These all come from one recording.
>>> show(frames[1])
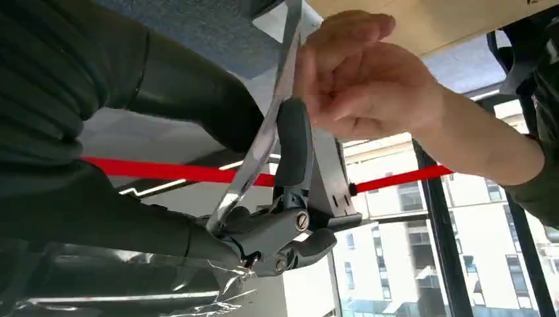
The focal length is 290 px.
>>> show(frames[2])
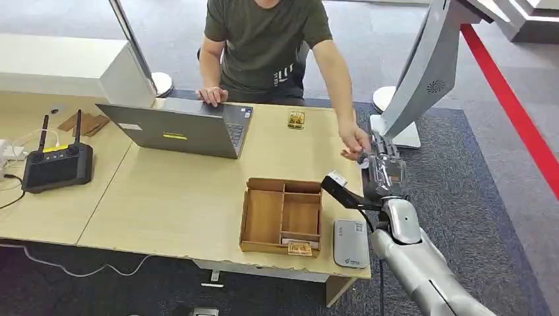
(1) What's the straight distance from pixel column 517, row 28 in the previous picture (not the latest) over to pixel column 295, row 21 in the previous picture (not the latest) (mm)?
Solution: 813 mm
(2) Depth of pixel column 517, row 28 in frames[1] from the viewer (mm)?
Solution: 637 mm
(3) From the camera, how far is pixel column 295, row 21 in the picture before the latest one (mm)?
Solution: 1229 mm
